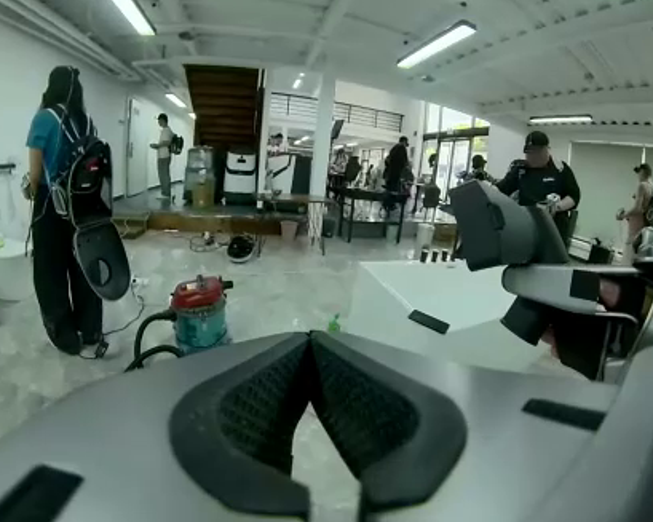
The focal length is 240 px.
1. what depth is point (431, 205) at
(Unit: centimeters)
402.3cm.
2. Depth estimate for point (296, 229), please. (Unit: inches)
145.4in.
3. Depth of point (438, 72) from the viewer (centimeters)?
277.0cm.
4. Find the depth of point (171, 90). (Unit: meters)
3.230m.
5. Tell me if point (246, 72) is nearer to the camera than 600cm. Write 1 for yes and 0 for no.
1
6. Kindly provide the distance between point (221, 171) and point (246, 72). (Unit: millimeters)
1789mm.
